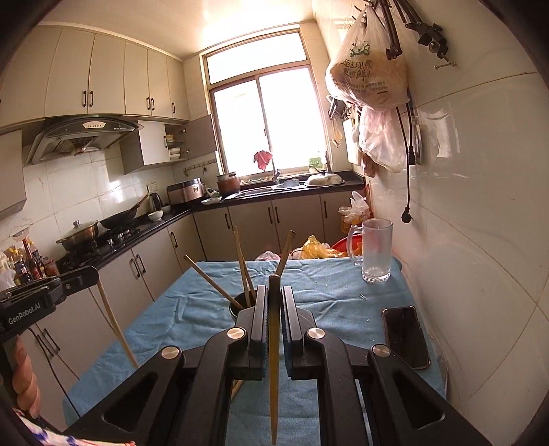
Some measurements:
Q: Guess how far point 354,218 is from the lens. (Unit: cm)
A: 126.3 centimeters
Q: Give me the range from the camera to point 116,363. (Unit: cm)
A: 32.2 centimeters
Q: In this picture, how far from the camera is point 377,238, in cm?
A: 45.8 centimeters
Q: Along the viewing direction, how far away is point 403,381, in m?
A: 0.050 meters
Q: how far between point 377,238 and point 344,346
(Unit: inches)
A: 17.7 inches
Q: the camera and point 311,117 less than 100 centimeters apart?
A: No
